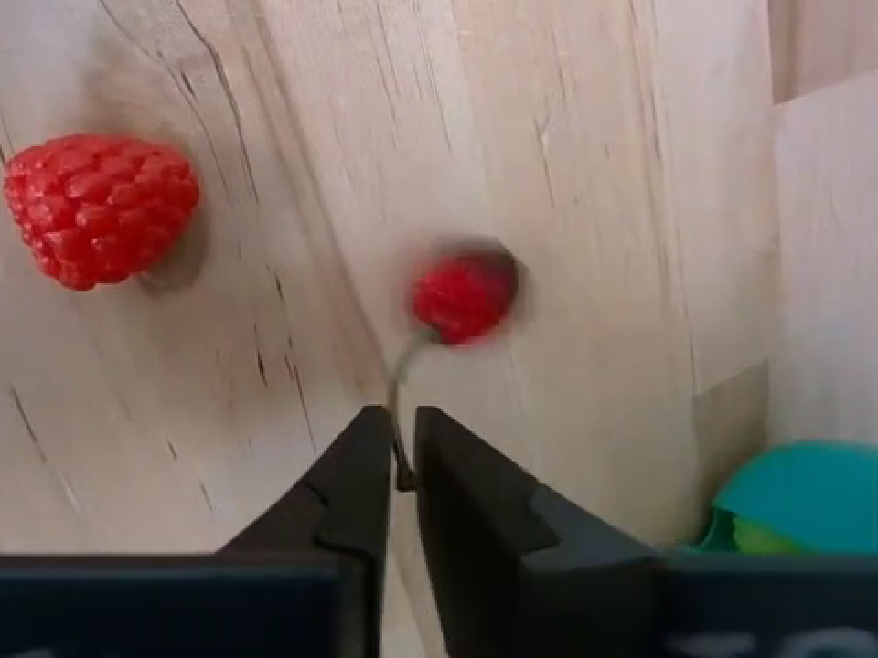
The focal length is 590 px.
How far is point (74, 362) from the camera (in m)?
0.104
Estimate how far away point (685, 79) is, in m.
0.141
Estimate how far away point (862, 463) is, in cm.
15.1
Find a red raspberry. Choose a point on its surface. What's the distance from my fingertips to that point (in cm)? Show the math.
Where the fingertips would meet: at (411, 437), depth ≈ 11.0 cm
Red raspberry: at (99, 191), depth ≈ 8.3 cm
Forward = object depth - fingertip depth = 8.3 - 11.0 = -2.7 cm
Right of the fingertips ≈ -4.6 cm
Down from the fingertips ≈ -3.9 cm
Total distance = √(forward² + right² + down²) = √((-2.7)² + (-4.6)² + (-3.9)²) = 6.6 cm
